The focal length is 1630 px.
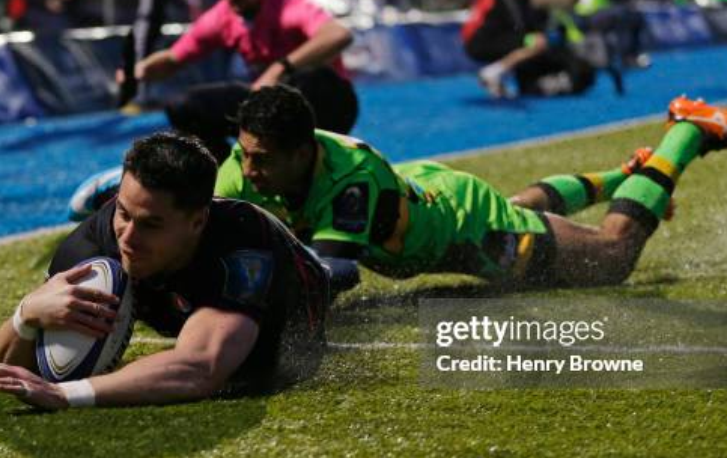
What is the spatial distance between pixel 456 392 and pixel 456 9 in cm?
2311

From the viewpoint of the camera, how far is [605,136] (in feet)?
44.2

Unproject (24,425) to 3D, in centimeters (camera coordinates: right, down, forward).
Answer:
(-102, 59, 486)

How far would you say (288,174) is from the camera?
6.18 m

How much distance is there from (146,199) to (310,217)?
147 centimetres

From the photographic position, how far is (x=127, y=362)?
5.79m

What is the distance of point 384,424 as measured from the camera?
4910 mm

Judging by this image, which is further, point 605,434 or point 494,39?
point 494,39

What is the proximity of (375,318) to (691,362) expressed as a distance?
144 centimetres

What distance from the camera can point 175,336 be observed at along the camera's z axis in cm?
553

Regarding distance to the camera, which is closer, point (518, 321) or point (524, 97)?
point (518, 321)

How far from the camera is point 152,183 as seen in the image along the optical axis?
193 inches

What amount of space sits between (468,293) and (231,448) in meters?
2.71

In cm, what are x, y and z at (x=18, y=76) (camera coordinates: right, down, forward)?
(-327, -145, 1538)

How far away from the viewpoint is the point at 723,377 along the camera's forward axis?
215 inches

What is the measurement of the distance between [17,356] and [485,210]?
252 centimetres

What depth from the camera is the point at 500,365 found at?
5.69 meters

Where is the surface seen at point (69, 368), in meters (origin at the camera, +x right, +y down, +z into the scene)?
(-0.91, 0.43, 5.05)

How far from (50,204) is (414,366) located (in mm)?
5626

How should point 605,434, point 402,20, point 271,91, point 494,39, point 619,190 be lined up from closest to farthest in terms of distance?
1. point 605,434
2. point 271,91
3. point 619,190
4. point 494,39
5. point 402,20

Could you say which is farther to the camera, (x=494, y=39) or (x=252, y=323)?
(x=494, y=39)

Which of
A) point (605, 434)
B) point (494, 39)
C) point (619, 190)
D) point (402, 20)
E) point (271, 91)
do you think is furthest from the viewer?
point (402, 20)

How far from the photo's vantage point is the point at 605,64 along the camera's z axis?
19590mm
